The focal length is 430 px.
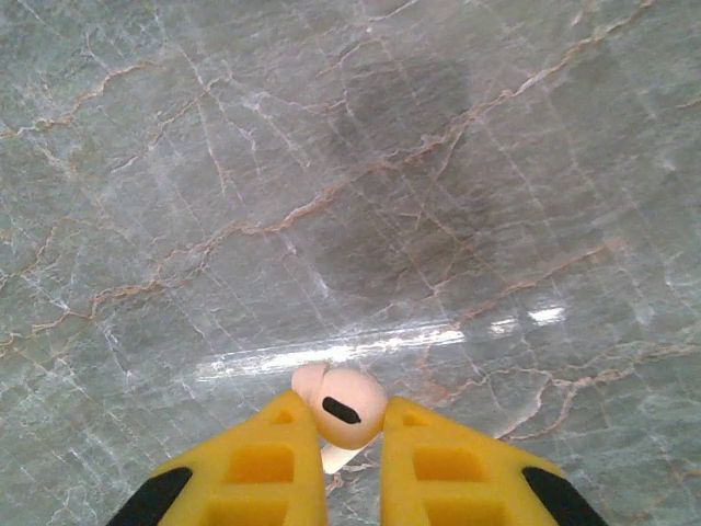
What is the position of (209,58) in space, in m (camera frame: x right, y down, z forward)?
(-0.038, -0.053, 0.112)

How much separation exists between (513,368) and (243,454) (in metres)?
0.089

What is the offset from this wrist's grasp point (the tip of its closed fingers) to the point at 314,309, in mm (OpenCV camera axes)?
(-13, -20, 38)

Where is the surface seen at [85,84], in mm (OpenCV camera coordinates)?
(-75, -48, 118)

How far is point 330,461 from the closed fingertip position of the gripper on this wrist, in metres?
0.014

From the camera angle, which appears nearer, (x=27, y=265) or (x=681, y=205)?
(x=681, y=205)

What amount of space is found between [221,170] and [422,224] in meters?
0.058

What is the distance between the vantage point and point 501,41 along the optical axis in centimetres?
10.2

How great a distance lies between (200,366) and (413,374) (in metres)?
0.071

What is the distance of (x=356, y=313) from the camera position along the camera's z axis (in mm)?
130

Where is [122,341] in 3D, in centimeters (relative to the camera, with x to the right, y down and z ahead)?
(-7.9, 2.8, 14.4)

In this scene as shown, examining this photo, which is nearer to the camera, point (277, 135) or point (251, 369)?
point (277, 135)

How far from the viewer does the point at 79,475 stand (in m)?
0.168

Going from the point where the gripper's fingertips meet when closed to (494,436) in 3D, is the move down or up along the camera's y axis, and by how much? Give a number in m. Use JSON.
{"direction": "down", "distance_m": 0.022}

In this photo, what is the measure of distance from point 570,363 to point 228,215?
11.0 cm

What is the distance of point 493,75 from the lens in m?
0.105

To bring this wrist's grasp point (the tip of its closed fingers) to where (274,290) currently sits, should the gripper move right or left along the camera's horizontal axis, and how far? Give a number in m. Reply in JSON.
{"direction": "left", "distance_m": 0.025}

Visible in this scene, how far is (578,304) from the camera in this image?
0.121 metres

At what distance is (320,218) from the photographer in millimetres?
122

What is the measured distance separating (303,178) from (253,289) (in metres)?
0.038

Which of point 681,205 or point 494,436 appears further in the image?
point 494,436

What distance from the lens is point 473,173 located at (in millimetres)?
113

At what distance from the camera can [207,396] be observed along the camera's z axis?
5.80 inches

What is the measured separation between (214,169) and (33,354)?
100 millimetres

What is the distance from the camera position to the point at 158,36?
0.111 metres
